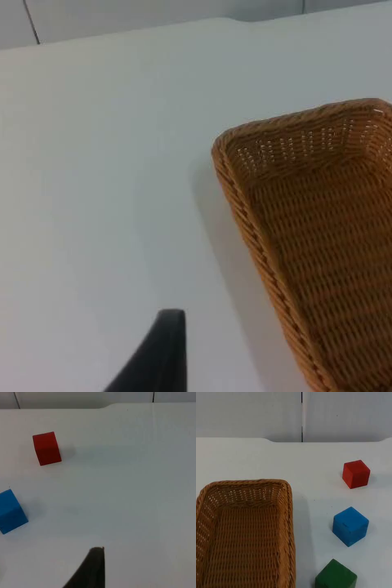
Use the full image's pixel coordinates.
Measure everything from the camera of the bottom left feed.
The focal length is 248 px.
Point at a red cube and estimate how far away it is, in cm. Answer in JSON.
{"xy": [46, 447], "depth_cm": 53.5}
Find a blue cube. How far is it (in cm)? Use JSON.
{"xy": [6, 511], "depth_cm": 42.9}
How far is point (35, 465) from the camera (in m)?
0.57
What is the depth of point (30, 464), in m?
0.57
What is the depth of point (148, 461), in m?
0.57
